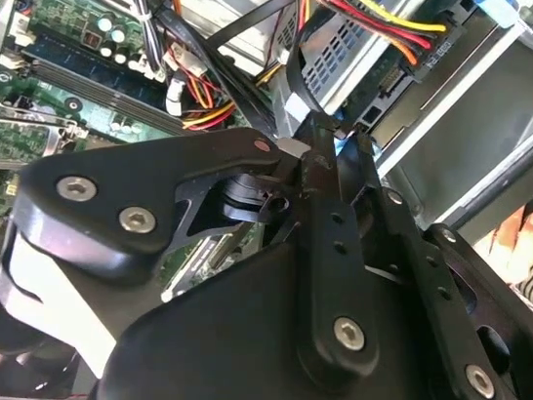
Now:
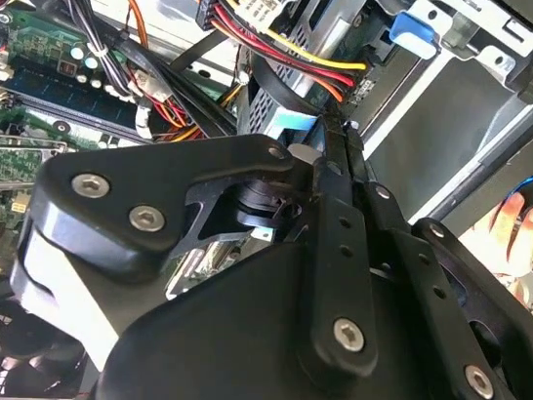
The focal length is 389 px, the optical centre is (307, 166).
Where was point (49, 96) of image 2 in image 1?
[71, 65]
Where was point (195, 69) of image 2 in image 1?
[222, 53]
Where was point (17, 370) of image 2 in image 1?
[3, 367]
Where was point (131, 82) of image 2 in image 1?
[167, 54]
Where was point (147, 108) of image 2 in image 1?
[182, 82]
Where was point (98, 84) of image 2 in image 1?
[121, 59]
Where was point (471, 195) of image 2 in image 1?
[524, 175]
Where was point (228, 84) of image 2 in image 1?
[256, 69]
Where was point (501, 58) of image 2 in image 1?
out of view
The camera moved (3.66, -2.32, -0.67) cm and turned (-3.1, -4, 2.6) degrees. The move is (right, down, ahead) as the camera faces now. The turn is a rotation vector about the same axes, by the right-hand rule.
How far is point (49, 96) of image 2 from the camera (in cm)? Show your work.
Match in image 1: (71, 65)
Lens distortion: small
With the camera's turn undone = (71, 65) rotated by (3.1, 4, -2.6) degrees = (99, 57)
Shift in x = 99 − 49 = 50 px
Pixels from centre = 99 − 307 = -208 px
Depth = (focal length × move right − pixels from centre × move ahead) ÷ shift = (389 × 3.66 − (-208) × (-0.67)) ÷ 50 = (1423.74 − 139.36) ÷ 50 = 1284.38 ÷ 50 = 25.7 cm
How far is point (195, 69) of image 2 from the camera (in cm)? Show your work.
Match in image 1: (222, 53)
Lens distortion: small
With the camera's turn undone = (222, 53) rotated by (3.1, 4, -2.6) degrees = (243, 35)
Shift in x = 243 − 195 = 48 px
Pixels from centre = 243 − 307 = -64 px
Depth = (focal length × move right − pixels from centre × move ahead) ÷ shift = (389 × 3.66 − (-64) × (-0.67)) ÷ 48 = (1423.74 − 42.88) ÷ 48 = 1380.86 ÷ 48 = 28.8 cm
